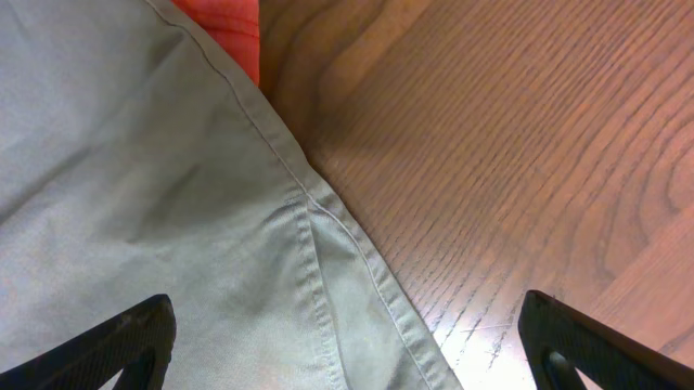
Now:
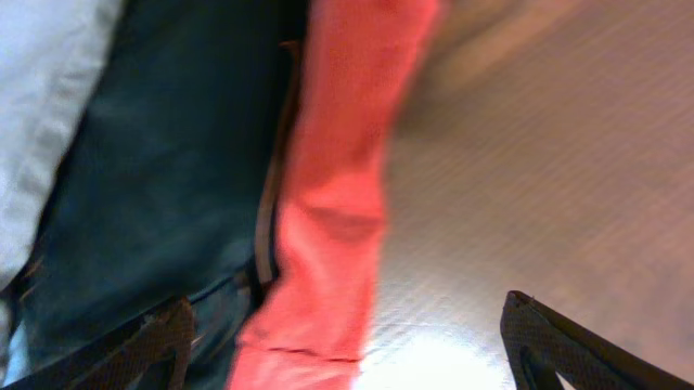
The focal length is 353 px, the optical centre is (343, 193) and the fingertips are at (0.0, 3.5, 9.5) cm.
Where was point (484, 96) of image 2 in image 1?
[372, 98]
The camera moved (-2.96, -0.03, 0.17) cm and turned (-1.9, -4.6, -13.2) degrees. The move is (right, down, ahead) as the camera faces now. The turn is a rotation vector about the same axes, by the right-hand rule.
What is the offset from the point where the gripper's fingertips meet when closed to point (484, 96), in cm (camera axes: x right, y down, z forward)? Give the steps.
Match in image 1: (372, 98)
Lens distortion: small
With the camera's turn undone = (372, 98) rotated by (1.9, 4.6, 13.2) degrees = (424, 97)
Disparity in x = 424 - 484 = -60 px
Pixels from centre = 424 - 343 = 81 px
Depth = (focal length * move right - pixels from centre * move ahead) / disparity = (353 * (-2.96) - 81 * 0.17) / (-60) = (-1044.88 - 13.77) / (-60) = -1058.65 / (-60) = 17.6 cm
Right of the camera = (x - centre x) * depth / focal length = (484 - 343) * 17.6 / 353 = 7.0 cm
Down from the camera = (y - centre y) * depth / focal length = (96 - 193) * 17.6 / 353 = -4.8 cm
Offset = (right, down, depth) - fingertips = (7.0, -4.8, 17.6) - (0.0, 3.5, 9.5) = (7.0, -8.3, 8.1) cm
Would closing now pinch that exact spot? no
